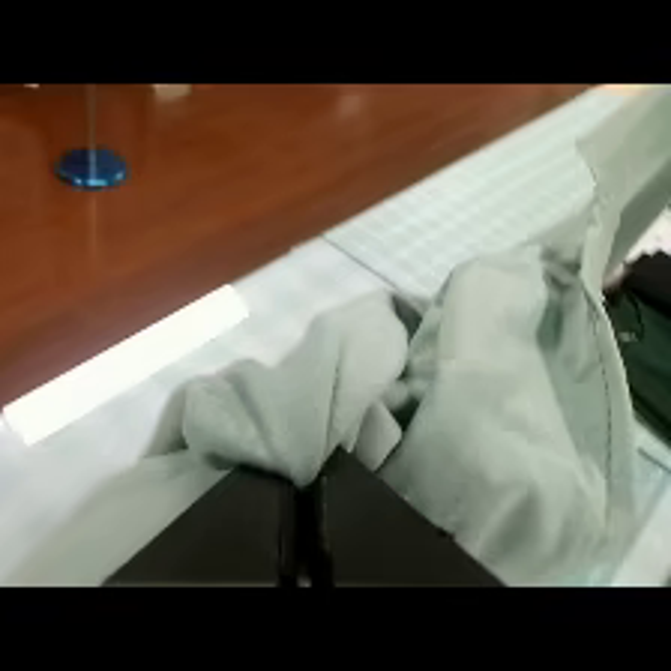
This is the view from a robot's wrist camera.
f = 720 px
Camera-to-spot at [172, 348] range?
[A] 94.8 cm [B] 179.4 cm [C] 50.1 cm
A
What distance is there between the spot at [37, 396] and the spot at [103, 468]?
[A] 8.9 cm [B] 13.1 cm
B
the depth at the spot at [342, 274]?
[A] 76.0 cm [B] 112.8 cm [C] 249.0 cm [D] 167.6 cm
B
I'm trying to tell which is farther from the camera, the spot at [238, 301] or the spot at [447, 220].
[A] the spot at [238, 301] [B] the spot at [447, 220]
B
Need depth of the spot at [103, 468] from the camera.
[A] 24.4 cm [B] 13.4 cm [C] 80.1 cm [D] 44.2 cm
C
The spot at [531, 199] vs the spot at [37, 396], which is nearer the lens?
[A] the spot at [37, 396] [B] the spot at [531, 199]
A
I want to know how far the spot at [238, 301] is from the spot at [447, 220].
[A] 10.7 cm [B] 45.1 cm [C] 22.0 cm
B
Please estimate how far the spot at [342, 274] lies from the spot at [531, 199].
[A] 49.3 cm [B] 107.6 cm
A
